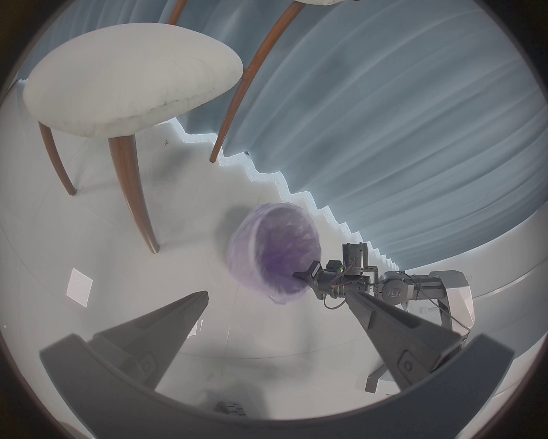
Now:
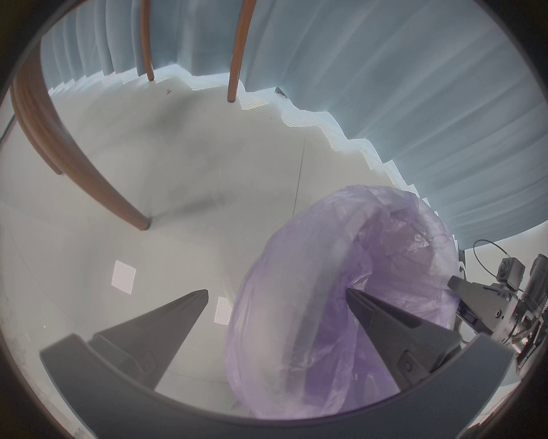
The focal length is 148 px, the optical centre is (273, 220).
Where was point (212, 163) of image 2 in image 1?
[198, 212]
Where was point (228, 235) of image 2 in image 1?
[208, 259]
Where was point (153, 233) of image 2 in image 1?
[161, 256]
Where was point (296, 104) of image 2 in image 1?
[257, 168]
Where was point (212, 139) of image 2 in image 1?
[198, 193]
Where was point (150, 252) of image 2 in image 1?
[158, 267]
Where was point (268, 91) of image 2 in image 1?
[239, 154]
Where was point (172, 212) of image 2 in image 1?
[173, 243]
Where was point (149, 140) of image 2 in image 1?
[154, 187]
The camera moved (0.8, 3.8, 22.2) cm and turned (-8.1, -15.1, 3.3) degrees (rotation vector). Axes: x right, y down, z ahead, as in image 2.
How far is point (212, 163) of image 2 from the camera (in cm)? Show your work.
Match in image 1: (198, 212)
Lens distortion: too large to triangulate
Estimated depth: about 30.7 cm
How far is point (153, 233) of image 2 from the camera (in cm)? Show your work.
Match in image 1: (161, 256)
Lens distortion: too large to triangulate
Estimated depth: about 23.4 cm
